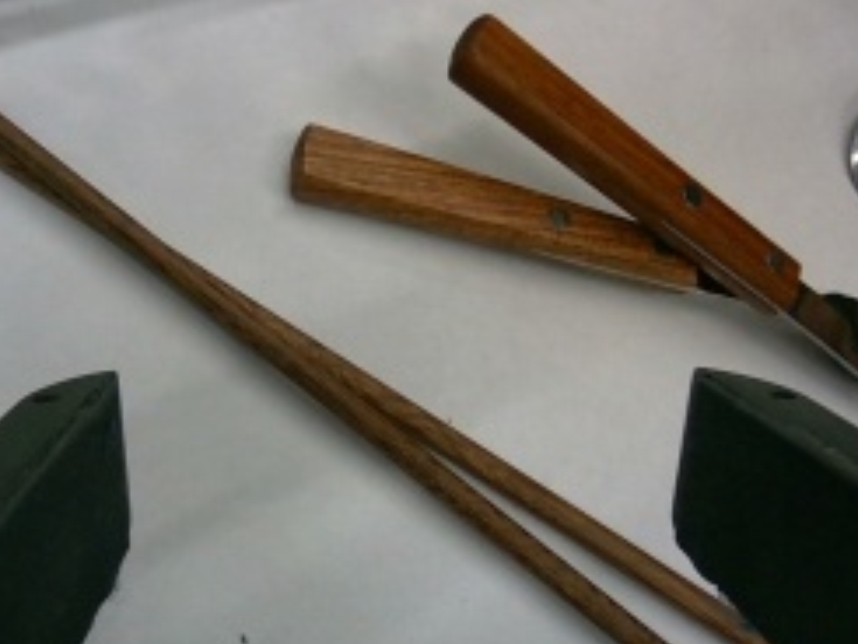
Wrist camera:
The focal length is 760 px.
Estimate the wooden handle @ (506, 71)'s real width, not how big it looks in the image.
0.013m
